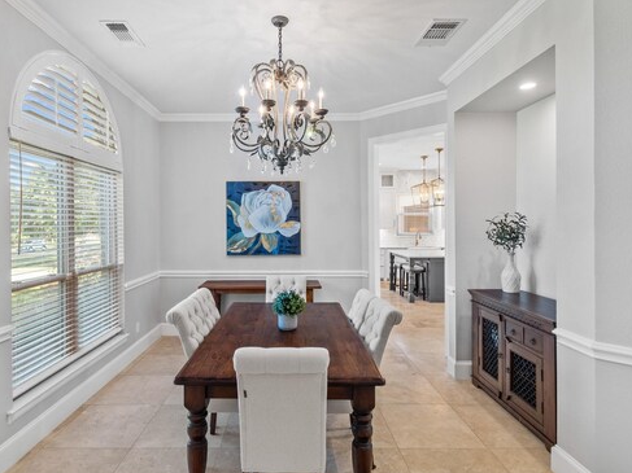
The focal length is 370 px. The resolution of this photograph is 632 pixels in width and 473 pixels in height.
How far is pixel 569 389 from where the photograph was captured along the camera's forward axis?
2308 mm

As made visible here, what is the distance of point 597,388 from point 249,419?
5.91 feet

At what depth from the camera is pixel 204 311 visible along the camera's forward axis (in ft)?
9.64

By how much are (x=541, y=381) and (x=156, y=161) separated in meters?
4.50

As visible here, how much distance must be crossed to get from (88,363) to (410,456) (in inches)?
102

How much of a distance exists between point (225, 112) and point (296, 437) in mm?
3989

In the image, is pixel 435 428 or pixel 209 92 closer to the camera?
pixel 435 428

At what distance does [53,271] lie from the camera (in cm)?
268

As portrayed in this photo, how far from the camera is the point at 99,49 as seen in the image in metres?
2.93

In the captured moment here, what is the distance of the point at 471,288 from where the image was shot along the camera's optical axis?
370 centimetres

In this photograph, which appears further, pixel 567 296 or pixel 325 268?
pixel 325 268

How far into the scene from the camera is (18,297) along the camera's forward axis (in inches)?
91.5

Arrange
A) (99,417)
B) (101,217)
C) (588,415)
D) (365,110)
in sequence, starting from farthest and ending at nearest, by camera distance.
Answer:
1. (365,110)
2. (101,217)
3. (99,417)
4. (588,415)

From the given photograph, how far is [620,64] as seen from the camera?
199 cm

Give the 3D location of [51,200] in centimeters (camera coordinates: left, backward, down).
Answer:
(197, -261, -27)

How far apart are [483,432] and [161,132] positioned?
15.3ft

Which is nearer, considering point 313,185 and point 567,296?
point 567,296

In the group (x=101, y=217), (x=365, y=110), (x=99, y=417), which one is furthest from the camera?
(x=365, y=110)

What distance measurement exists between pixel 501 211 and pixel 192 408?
3170mm

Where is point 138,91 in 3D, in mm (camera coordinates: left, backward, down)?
(1951, -3891, -1592)

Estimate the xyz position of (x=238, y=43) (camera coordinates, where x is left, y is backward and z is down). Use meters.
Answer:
(0.62, -2.85, -1.52)

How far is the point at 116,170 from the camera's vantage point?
3.54 m

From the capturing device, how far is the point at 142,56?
3.05 metres
